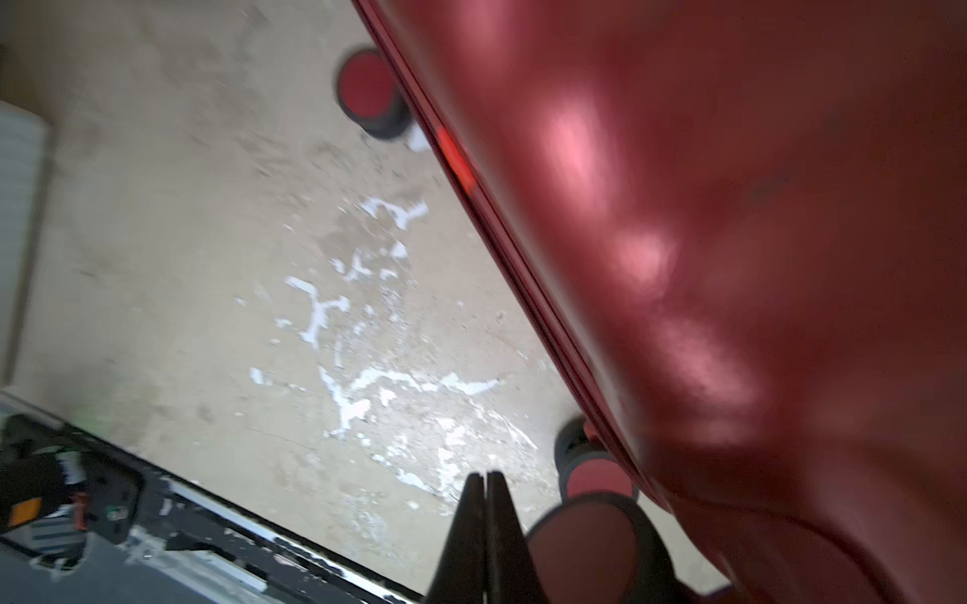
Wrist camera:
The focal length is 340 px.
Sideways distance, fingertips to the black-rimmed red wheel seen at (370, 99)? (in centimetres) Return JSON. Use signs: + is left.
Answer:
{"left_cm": 9.0}
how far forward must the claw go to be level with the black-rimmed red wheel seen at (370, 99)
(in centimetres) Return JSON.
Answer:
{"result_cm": 24.7}
